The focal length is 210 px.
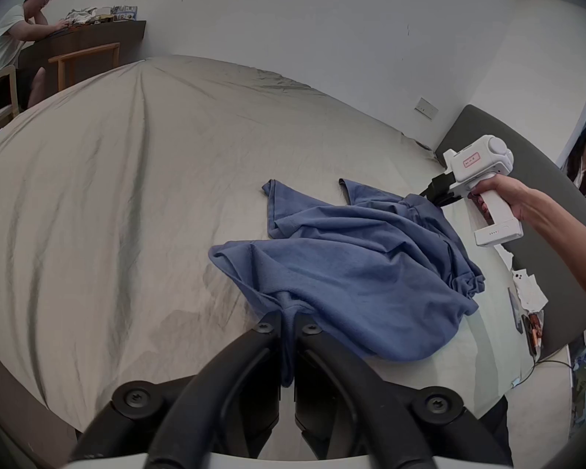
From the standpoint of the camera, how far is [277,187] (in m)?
0.305

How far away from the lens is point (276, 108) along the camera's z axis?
1.910 ft

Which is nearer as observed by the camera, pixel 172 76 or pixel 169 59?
pixel 172 76

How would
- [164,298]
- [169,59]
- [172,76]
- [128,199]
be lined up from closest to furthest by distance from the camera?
[164,298] → [128,199] → [172,76] → [169,59]

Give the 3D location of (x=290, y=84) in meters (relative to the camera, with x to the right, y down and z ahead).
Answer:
(-0.015, -0.807, 0.942)

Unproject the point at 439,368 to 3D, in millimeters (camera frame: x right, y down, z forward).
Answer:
(199, 187, 204)

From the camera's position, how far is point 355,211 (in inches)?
10.86

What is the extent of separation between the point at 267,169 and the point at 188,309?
257 mm

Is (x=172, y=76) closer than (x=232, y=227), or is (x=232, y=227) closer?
(x=232, y=227)

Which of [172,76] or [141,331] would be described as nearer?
[141,331]

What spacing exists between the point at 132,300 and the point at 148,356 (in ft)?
0.175

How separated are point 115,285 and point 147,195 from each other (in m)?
0.124

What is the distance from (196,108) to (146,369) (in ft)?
1.719

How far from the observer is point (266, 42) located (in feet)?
2.832

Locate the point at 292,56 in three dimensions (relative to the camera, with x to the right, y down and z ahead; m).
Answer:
(-0.002, -1.032, 0.932)

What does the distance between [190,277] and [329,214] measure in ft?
0.611

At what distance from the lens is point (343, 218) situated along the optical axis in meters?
0.263

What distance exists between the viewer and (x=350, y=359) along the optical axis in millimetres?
66

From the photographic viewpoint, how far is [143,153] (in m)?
0.262

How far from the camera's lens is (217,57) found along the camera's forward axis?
3.026ft

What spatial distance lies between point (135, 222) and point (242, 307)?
15.3 centimetres

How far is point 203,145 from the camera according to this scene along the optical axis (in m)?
0.327

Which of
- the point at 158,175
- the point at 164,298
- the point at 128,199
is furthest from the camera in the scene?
the point at 158,175
